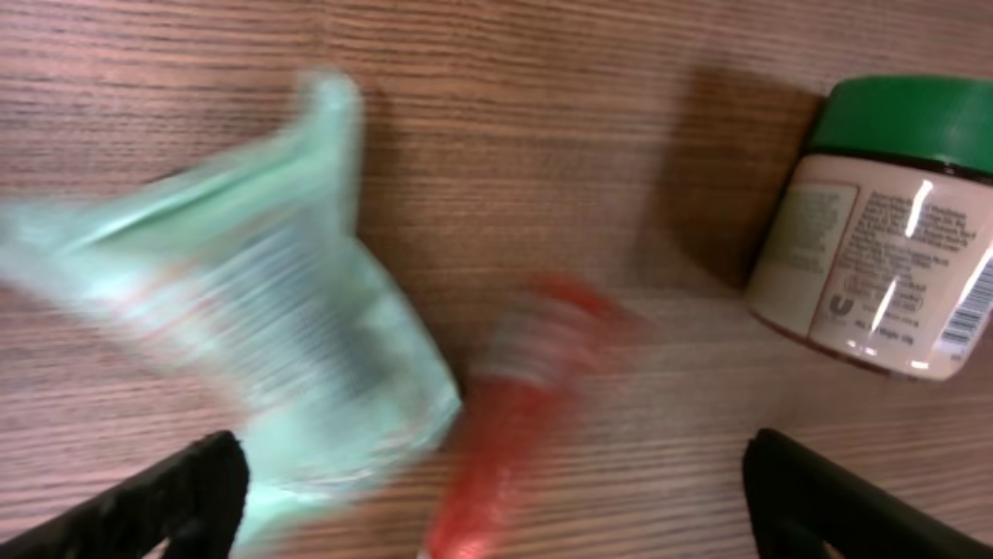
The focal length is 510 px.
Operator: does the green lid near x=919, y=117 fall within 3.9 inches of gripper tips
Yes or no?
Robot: no
